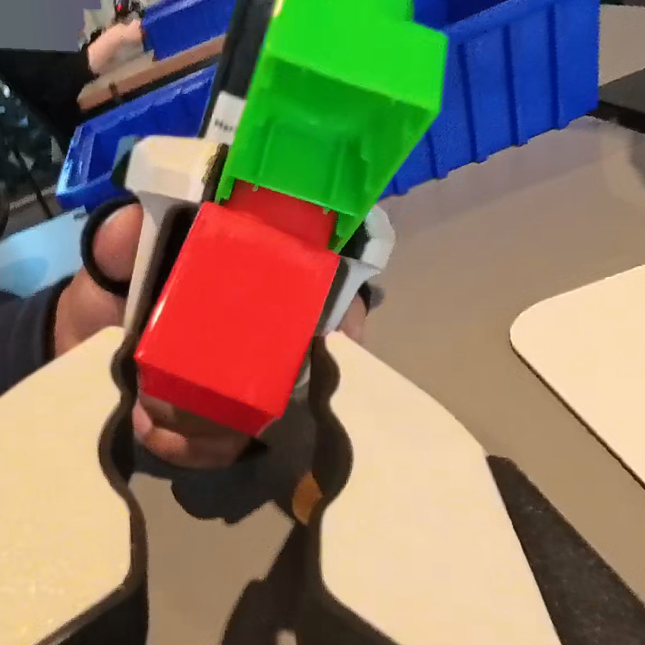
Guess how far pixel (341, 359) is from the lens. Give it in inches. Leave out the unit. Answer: 4.6
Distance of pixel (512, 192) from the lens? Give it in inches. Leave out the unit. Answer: 17.7
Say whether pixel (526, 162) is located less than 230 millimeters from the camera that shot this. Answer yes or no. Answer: no
